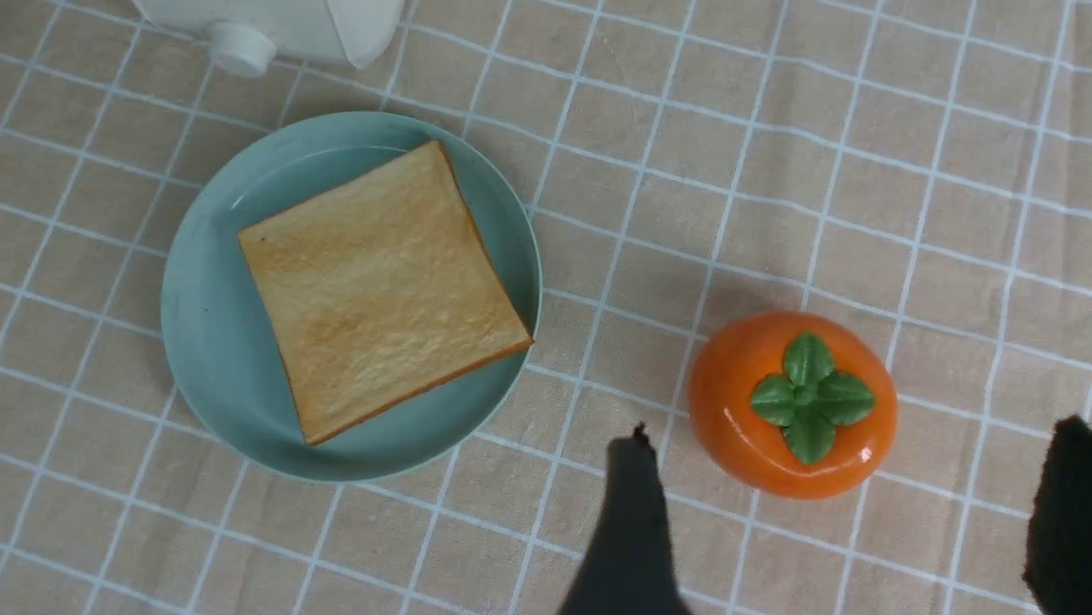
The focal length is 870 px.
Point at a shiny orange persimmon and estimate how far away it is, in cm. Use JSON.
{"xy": [740, 359], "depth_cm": 37.1}
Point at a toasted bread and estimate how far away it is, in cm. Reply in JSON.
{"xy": [390, 311], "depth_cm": 40.2}
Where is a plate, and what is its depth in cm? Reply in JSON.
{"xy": [326, 148], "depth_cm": 44.8}
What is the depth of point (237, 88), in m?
0.47
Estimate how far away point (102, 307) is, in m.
0.44
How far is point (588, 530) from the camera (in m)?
0.41
